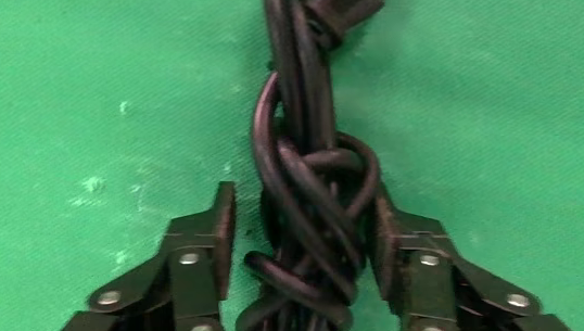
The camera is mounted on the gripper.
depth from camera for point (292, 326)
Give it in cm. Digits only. 16.2
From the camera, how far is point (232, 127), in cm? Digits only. 17.2
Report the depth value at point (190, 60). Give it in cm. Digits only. 17.0
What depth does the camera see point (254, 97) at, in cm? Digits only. 17.2
